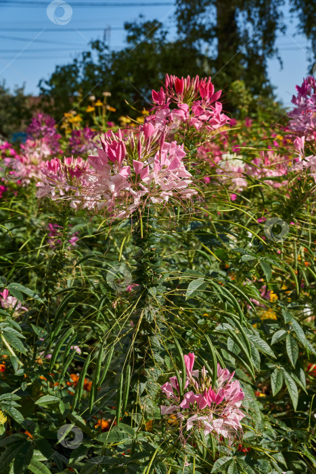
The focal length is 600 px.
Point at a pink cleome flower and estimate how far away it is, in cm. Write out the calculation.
Location: (137, 172)
Edges: (88, 181), (183, 162)
Size in pixels = sqrt((183 - 88)^2 + (181 - 162)^2) = 97 px
True size ≈ 12.4 cm
Distance from the camera = focal length * true size / size in pixels = 600 * 12.4 / 97 = 76.7 cm
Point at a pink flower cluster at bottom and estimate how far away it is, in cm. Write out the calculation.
Location: (206, 401)
Edges: (169, 380), (241, 426)
Size in pixels = sqrt((241 - 169)^2 + (426 - 380)^2) = 85 px
True size ≈ 11.2 cm
Distance from the camera = focal length * true size / size in pixels = 600 * 11.2 / 85 = 79.1 cm
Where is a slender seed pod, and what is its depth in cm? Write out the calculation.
Location: (95, 379)
Edges: (89, 412), (102, 347)
Size in pixels = sqrt((102 - 89)^2 + (412 - 347)^2) = 66 px
True size ≈ 8.1 cm
Distance from the camera = focal length * true size / size in pixels = 600 * 8.1 / 66 = 73.6 cm
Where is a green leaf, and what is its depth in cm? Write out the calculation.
Location: (291, 389)
Edges: (285, 370), (296, 410)
Size in pixels = sqrt((296 - 285)^2 + (410 - 370)^2) = 41 px
True size ≈ 6.7 cm
Distance from the camera = focal length * true size / size in pixels = 600 * 6.7 / 41 = 98.0 cm
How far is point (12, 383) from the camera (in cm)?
100.3
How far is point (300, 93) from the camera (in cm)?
116.4
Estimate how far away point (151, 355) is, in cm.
82.3
